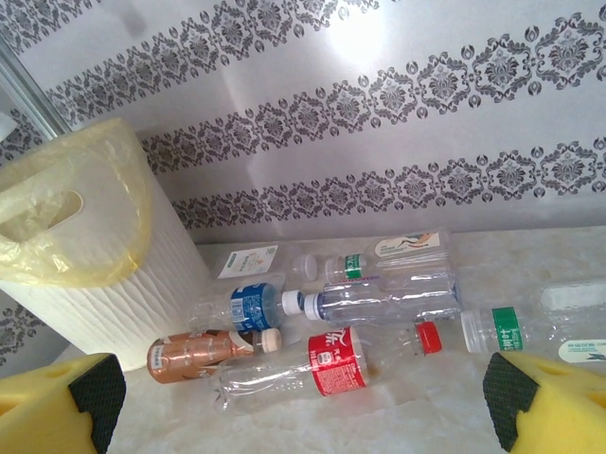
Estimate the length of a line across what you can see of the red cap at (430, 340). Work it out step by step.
True size ≈ 2.8 cm
Edges: (424, 323), (434, 351)
Size in the image = √((434 − 424)² + (351 − 323)²) = 30 px
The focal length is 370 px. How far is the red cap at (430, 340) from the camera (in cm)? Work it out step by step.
Distance from the camera = focal length × true size / size in the image = 370 × 2.8 / 30 = 34.5 cm
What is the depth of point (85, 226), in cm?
42.0
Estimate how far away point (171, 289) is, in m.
0.523
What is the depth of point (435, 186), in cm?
51.1
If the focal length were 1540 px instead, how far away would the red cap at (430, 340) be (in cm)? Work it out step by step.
Distance from the camera = focal length × true size / size in the image = 1540 × 2.8 / 30 = 143.7 cm
